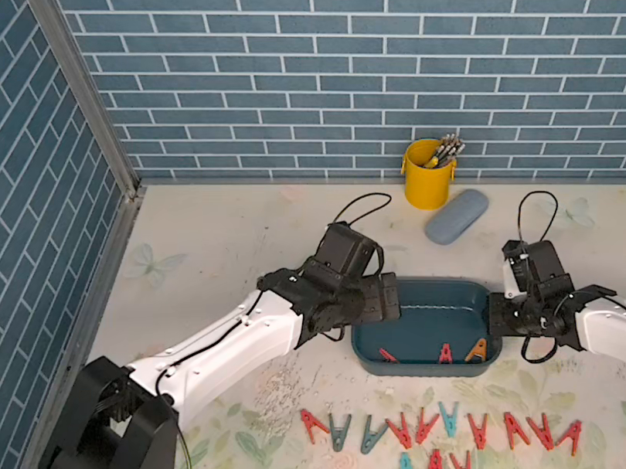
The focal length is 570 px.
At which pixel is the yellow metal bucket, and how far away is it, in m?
(427, 182), 1.142 m
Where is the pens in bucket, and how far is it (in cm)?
(450, 147), 105.9 cm
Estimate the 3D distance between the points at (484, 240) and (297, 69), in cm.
48.9
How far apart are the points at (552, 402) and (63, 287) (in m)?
0.870
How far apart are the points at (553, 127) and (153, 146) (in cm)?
83.4
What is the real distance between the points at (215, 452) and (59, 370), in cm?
35.3
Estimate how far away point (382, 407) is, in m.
0.913
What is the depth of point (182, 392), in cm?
47.0
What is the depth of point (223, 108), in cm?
112.5
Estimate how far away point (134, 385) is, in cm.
46.7
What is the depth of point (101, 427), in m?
0.501
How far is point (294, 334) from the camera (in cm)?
60.0
